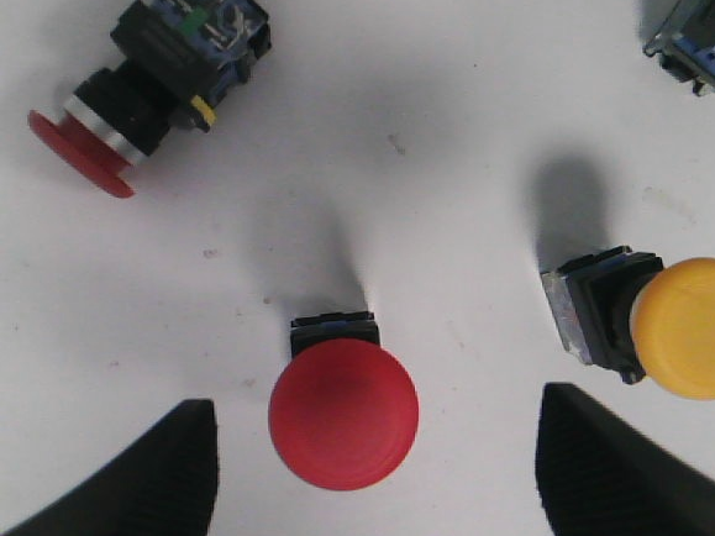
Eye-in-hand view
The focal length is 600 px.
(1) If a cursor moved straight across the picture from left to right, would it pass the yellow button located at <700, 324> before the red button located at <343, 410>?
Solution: no
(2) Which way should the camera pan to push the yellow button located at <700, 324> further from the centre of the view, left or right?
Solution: left
